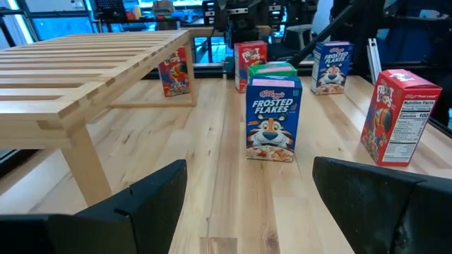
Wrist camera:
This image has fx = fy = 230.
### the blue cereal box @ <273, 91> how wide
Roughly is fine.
8 cm

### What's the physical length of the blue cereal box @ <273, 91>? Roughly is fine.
13 cm

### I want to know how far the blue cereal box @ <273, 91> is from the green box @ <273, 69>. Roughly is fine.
7 cm

